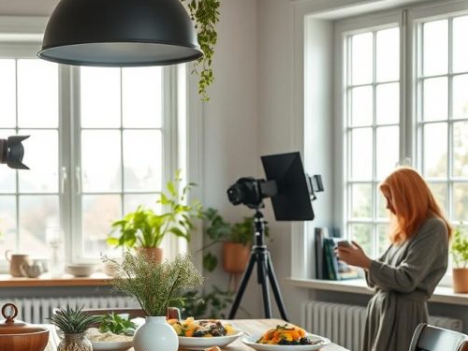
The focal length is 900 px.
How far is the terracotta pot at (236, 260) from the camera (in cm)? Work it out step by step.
Opposite edges: (236, 242), (236, 274)
Real size ≈ 19.3 cm
Size in pixels = 274 - 242 = 32 px
Distance = focal length · real size / size in pixels = 900 · 19.3 / 32 = 542.8 cm
